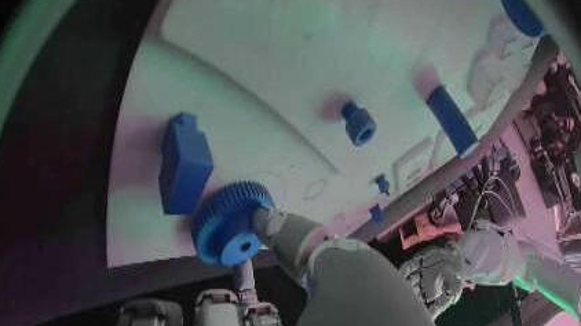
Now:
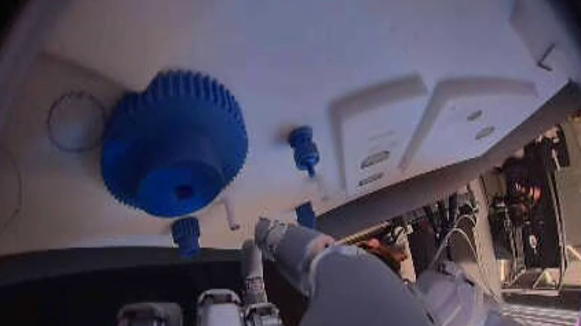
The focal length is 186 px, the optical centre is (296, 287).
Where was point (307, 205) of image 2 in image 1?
[377, 206]
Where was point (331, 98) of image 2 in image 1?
[392, 160]
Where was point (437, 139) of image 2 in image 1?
[446, 148]
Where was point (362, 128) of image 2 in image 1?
[406, 166]
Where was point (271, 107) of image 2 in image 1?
[371, 171]
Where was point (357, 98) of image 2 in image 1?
[403, 155]
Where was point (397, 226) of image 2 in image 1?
[441, 199]
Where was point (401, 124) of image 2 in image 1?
[424, 155]
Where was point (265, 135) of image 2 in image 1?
[366, 181]
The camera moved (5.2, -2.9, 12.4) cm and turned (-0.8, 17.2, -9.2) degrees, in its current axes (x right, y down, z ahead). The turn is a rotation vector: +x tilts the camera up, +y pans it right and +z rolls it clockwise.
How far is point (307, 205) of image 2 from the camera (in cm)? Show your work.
Same point in image 1: (377, 206)
Lens distortion: too large to triangulate
Depth by eye ≈ 19.2 cm
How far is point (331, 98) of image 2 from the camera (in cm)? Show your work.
Same point in image 1: (392, 160)
Lens distortion: too large to triangulate
Depth by eye ≈ 7.0 cm
